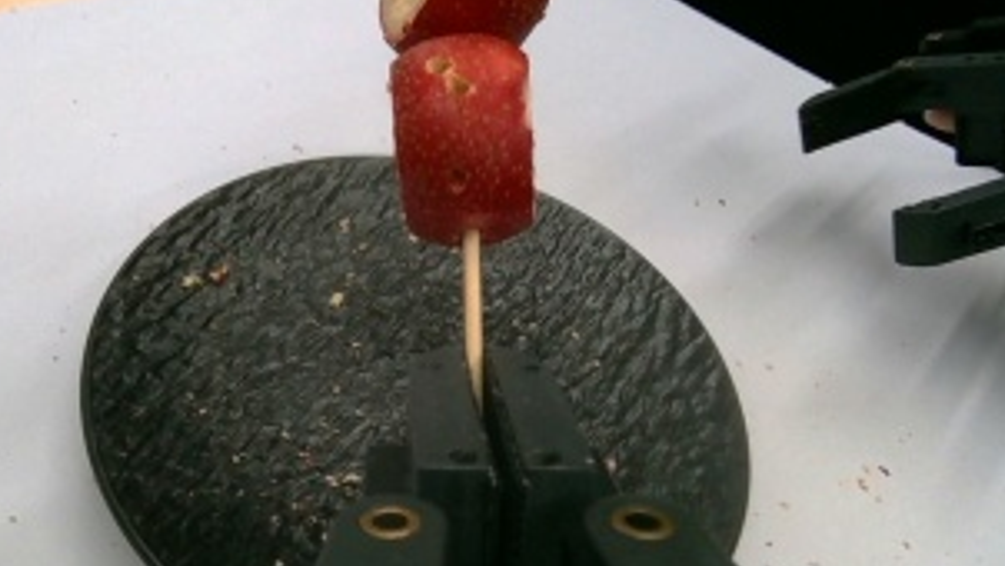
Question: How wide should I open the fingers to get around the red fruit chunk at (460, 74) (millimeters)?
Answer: 18 millimeters

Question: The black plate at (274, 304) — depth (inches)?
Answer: 9.8 inches

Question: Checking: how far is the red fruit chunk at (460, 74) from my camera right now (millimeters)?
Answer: 96 millimeters

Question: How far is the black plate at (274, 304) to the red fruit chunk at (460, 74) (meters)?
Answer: 0.161 meters

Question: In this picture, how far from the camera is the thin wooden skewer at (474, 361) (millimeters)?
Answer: 105 millimeters

